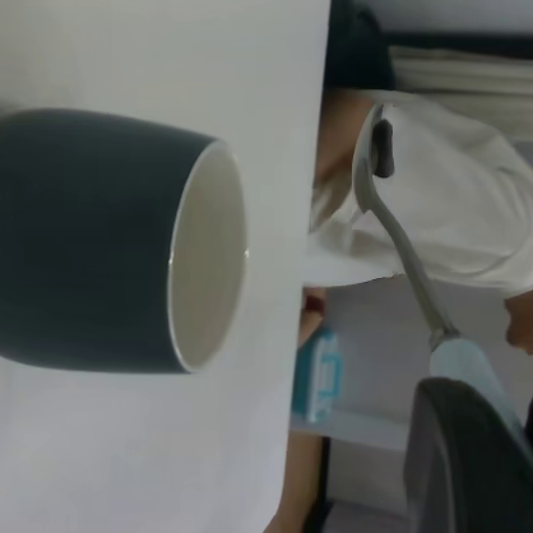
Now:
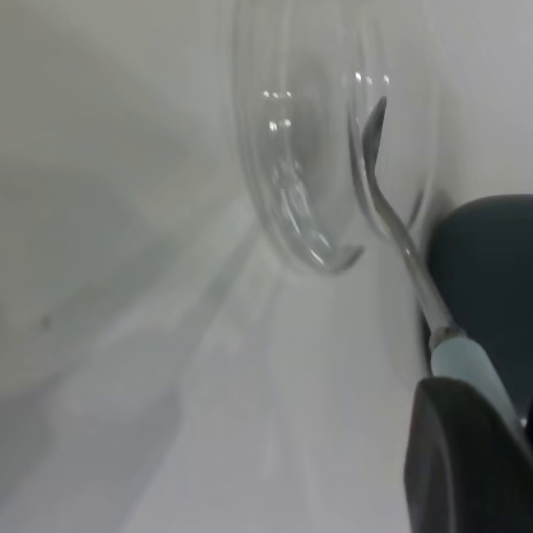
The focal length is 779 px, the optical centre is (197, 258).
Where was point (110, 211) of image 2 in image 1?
out of view
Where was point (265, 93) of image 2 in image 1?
out of view
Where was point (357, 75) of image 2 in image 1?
out of view
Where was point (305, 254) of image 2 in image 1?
out of view
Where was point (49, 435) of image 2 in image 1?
out of view
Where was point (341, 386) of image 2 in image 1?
out of view
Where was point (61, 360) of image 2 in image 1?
out of view
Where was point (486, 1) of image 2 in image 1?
out of view
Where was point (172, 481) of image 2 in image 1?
out of view
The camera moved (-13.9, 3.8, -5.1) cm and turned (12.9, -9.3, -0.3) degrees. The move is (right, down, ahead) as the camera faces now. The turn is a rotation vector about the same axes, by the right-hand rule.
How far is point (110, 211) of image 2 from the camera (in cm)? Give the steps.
In image 1: out of view, so can't triangulate
Depth by eye ≈ 14.2 cm
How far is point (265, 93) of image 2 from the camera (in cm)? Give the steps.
In image 1: out of view, so can't triangulate
Depth by eye ≈ 19.4 cm
